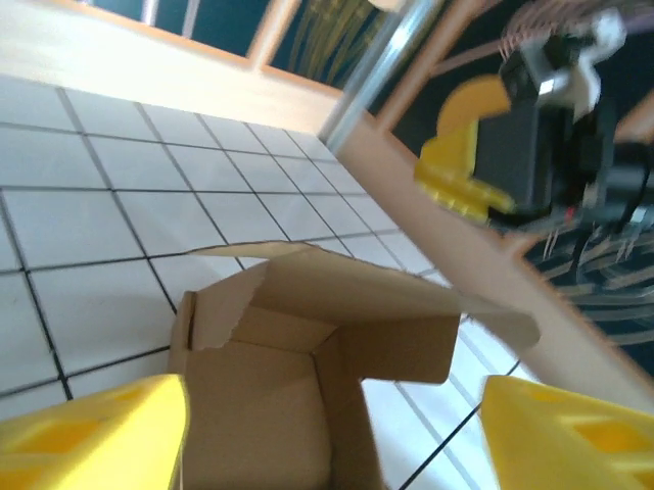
Prompt: Depth of the surface at [452, 64] from the viewer?
(a) 153.0 cm (b) 73.3 cm (c) 319.5 cm
Response: (b) 73.3 cm

Prompt: Which is further into the scene, the surface at [196, 27] or the surface at [514, 132]?
(a) the surface at [196, 27] (b) the surface at [514, 132]
Response: (a) the surface at [196, 27]

Prompt: Kindly provide the distance between the surface at [237, 355] and the surface at [614, 413].
(a) 7.8 cm (b) 16.0 cm (c) 32.9 cm
Response: (c) 32.9 cm

